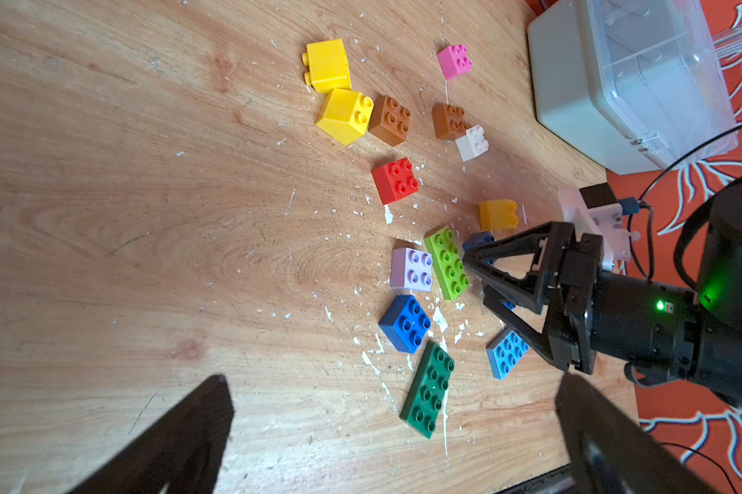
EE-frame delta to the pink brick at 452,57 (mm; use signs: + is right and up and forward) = (74, 57, 360)
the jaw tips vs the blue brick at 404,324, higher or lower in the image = lower
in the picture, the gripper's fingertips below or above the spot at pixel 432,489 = above
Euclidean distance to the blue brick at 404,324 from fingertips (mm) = 180
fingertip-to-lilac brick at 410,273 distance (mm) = 193
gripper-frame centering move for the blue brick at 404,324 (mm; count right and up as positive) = (11, -116)
